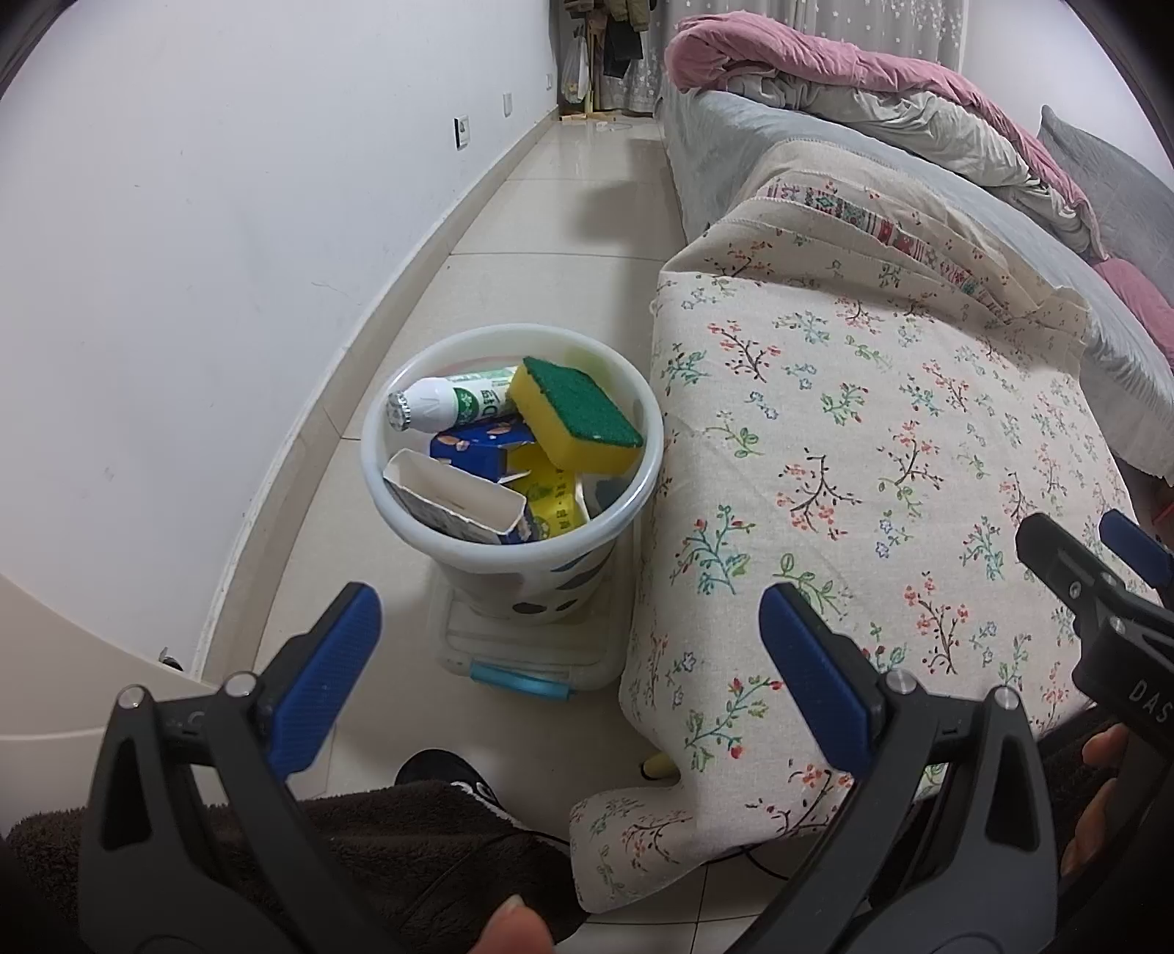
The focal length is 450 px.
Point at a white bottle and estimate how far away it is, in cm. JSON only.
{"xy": [430, 405], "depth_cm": 27.2}
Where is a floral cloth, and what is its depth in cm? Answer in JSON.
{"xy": [866, 372], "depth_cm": 28.0}
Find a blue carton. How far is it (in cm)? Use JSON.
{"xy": [483, 448], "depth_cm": 27.8}
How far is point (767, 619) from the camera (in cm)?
9.7
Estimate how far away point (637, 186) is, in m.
1.294
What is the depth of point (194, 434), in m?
0.371
